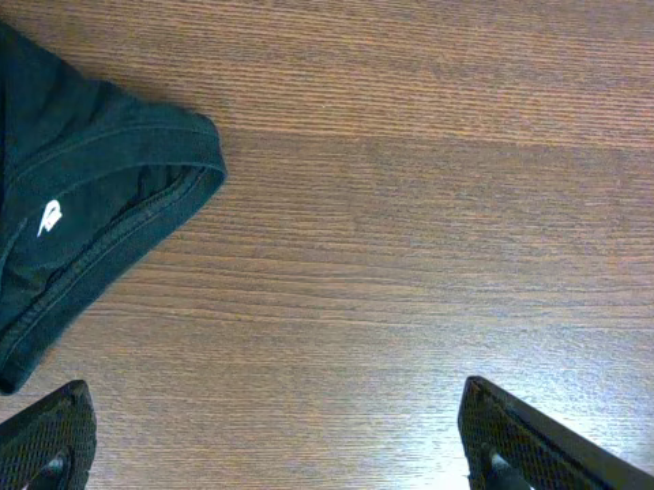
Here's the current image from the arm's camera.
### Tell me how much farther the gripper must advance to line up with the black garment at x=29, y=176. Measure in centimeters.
~12.4cm.

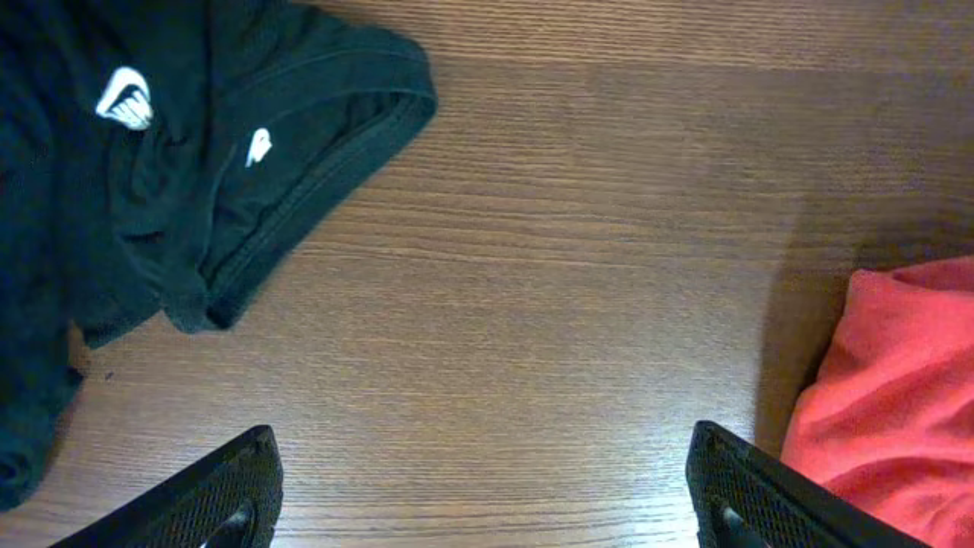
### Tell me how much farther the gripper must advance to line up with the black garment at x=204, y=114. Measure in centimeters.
~16.6cm.

